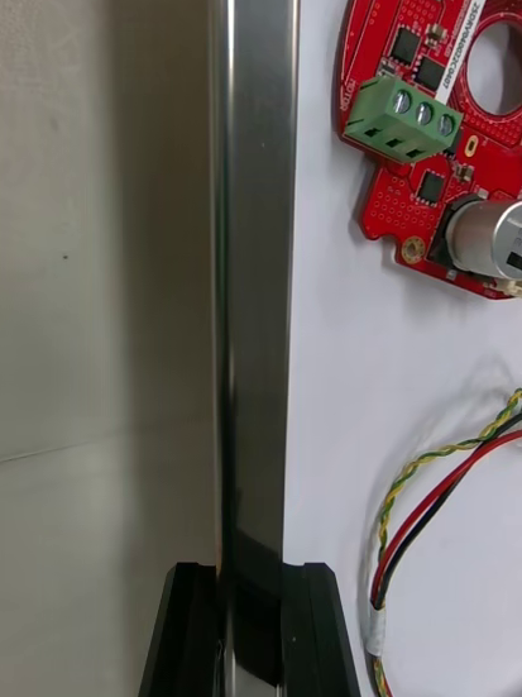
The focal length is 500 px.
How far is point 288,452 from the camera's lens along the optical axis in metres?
0.144

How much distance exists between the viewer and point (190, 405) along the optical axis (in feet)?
0.399

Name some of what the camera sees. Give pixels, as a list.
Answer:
- circuit board [460, 122]

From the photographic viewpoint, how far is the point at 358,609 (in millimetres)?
180

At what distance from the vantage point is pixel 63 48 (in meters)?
0.089

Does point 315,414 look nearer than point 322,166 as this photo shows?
No

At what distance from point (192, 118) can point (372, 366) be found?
8.3 centimetres

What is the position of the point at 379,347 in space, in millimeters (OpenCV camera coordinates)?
(34, 0, 145)

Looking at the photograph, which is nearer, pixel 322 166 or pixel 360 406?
pixel 322 166

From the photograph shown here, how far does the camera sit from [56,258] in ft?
0.329

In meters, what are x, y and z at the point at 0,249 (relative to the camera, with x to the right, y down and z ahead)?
(-0.051, -0.019, 0.096)

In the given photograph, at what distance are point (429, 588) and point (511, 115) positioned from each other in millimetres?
166

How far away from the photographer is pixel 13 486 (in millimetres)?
112

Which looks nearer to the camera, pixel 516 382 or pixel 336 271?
pixel 336 271

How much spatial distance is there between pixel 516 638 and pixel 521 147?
0.704 feet

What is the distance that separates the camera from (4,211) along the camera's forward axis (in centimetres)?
9.4

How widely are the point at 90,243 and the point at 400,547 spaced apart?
14.4 centimetres

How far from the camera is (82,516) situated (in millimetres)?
122
